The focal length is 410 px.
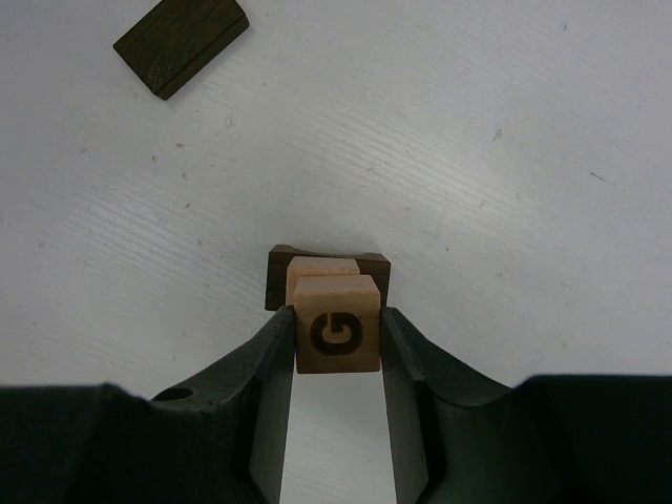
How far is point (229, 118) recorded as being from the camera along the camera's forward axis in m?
0.202

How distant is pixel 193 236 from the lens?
0.211 meters

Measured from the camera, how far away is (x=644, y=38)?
21.1cm

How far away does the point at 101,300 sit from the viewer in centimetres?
21.4

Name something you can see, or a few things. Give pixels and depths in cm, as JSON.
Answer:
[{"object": "dark brown wooden base block", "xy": [277, 286], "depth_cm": 19.1}]

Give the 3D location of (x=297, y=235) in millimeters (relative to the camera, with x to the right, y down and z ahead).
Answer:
(-24, -12, 213)

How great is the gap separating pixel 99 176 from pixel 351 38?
5.59 inches

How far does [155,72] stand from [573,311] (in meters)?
0.251

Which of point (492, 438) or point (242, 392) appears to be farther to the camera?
point (242, 392)

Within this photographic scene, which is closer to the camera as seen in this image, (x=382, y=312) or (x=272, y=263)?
(x=382, y=312)

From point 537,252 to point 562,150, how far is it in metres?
0.056

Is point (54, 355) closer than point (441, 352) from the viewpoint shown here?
No

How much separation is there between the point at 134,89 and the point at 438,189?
0.157 meters

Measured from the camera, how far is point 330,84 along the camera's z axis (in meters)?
0.201

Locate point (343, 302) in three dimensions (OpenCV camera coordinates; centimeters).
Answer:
(0.0, 1.5, 13.8)

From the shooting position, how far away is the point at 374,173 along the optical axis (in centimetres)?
20.9

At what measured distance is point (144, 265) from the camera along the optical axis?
0.695ft

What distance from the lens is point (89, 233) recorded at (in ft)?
0.684
